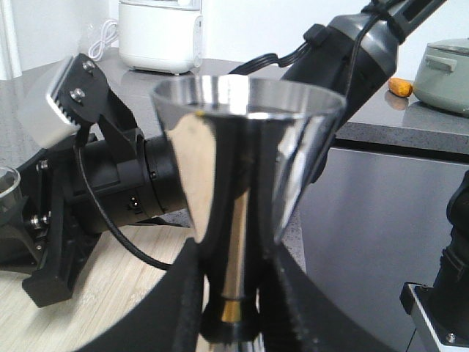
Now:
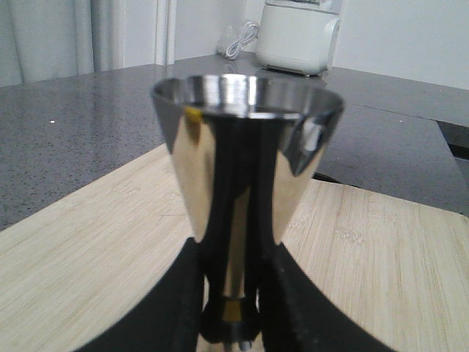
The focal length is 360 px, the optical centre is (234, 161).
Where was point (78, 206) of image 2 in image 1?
out of view
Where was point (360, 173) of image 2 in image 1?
hidden
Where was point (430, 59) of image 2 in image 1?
[294, 46]
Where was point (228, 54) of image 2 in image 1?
[91, 56]
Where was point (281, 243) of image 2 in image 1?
on the gripper
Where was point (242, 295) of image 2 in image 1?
moved
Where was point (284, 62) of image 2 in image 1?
[151, 63]
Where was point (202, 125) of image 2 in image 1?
moved
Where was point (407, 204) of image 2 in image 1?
hidden
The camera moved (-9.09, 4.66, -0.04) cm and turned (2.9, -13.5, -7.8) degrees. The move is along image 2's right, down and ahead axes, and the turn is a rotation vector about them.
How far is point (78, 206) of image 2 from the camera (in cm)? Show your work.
Same point in image 1: out of view, so can't triangulate
Depth by eye ≈ 24.0 cm
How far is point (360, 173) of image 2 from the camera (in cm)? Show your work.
Same point in image 1: hidden, so can't triangulate
Depth by eye ≈ 40.4 cm
